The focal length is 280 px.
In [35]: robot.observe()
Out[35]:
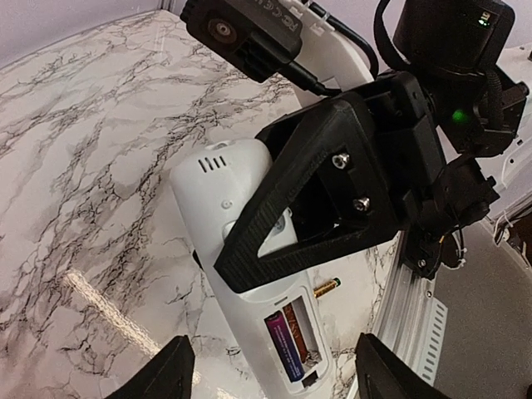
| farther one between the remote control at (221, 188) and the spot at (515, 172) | the spot at (515, 172) |
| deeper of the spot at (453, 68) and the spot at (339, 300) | the spot at (339, 300) |
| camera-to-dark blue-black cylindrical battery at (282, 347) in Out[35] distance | 120 millimetres |
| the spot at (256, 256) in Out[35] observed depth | 102 millimetres |
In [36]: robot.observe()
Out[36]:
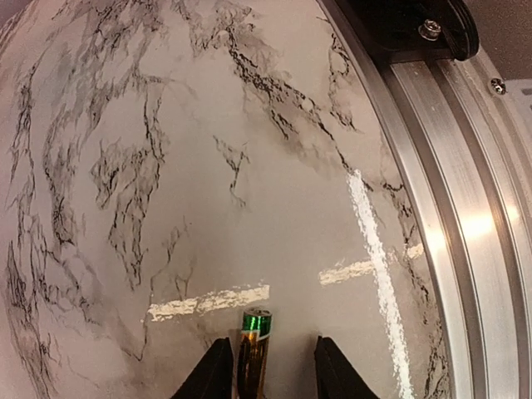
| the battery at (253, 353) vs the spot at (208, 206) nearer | the battery at (253, 353) |
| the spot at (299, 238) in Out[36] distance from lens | 105 millimetres |
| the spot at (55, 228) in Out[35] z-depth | 226 millimetres |
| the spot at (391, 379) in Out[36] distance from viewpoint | 89 millimetres |
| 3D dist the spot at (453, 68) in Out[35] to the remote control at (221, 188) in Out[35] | 144 millimetres |
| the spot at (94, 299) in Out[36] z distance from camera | 106 millimetres |
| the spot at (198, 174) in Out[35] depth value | 101 millimetres |
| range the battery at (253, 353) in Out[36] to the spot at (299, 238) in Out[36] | 46 millimetres |
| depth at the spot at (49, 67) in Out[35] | 334 millimetres |
